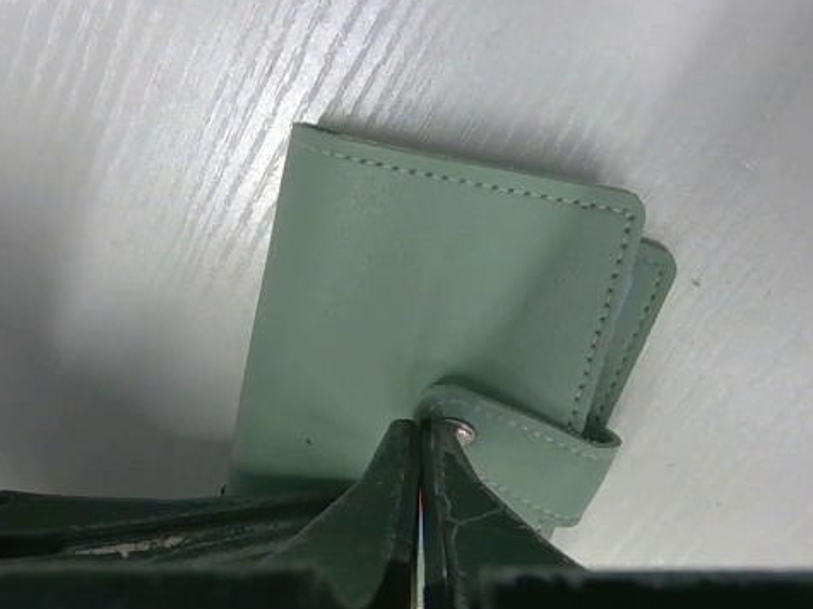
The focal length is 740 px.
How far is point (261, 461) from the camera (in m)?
0.17
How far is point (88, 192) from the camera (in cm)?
16.5
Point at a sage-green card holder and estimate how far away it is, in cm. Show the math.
Location: (469, 279)
Opposite edges: (259, 307), (625, 378)
Size in the image = √((625 - 259)² + (378 - 307)²) = 373 px
Physical size ≈ 8.2 cm
Depth = focal length × physical size / size in the image = 740 × 8.2 / 373 = 16.3 cm
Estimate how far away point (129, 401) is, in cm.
18.3
